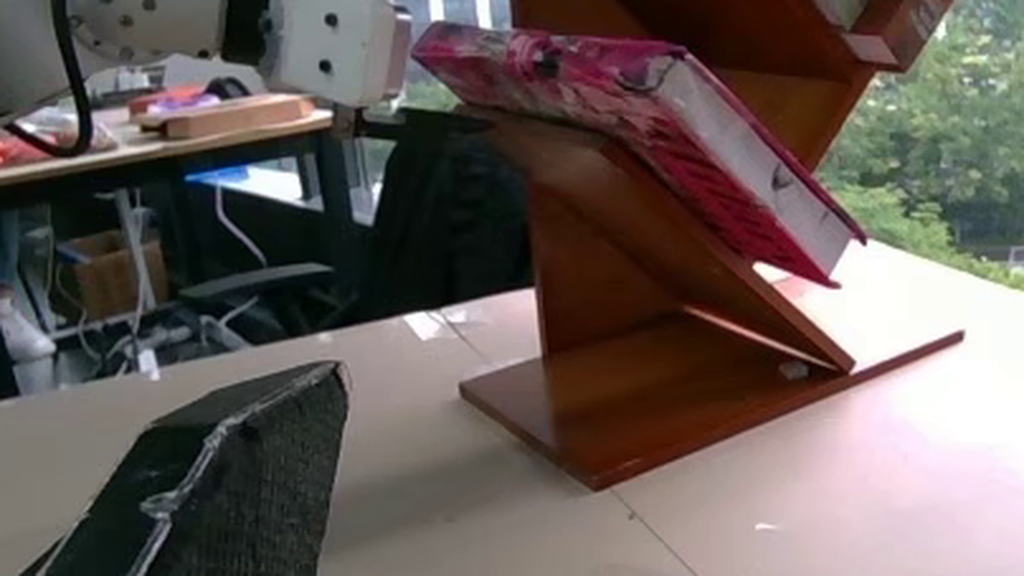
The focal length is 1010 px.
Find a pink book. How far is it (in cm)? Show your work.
Position in the image: (640, 143)
Opposite edges: (493, 30), (865, 238)
Apparent size = √((865 - 493)² + (238 - 30)²) = 426 px
True size ≈ 19.3 cm
Depth = focal length × true size / apparent size = 1010 × 19.3 / 426 = 45.8 cm
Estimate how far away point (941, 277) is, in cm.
75.0
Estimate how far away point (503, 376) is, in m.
0.651
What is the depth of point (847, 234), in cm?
45.5
